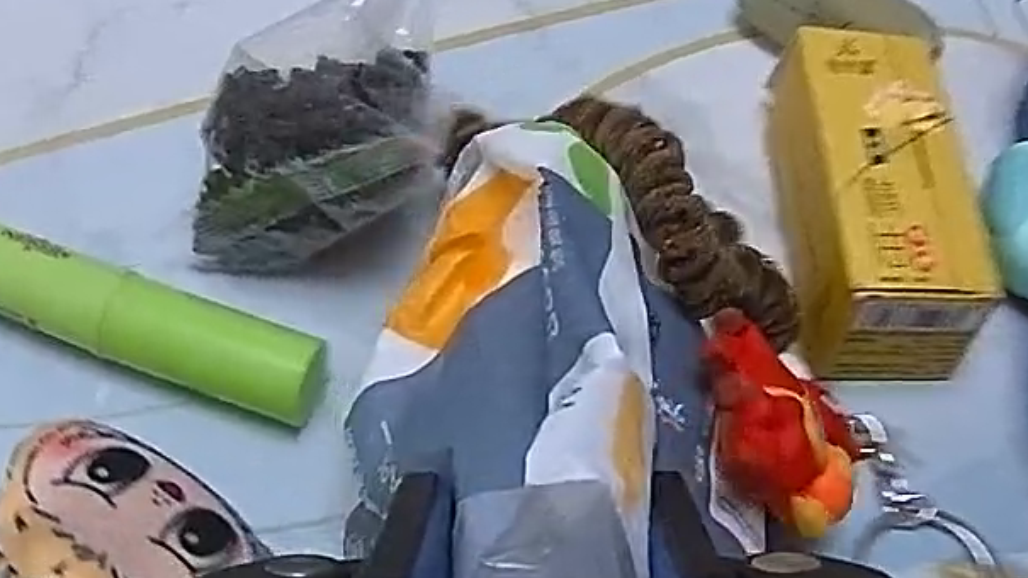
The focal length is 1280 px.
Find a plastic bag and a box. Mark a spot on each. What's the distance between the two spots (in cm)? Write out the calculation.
Plastic bag: at (320, 131), depth ~ 23.3 cm
Box: at (877, 199), depth ~ 23.8 cm
Offset across the image ~ 10.6 cm
Depth offset = 23.8 - 23.3 = 0.5 cm
Straight-line distance = sqrt(offset across the image**2 + depth offset**2) = sqrt(10.6**2 + 0.5**2) = 10.6 cm
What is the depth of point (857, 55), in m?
0.263
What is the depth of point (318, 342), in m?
0.225
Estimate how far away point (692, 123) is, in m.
0.292
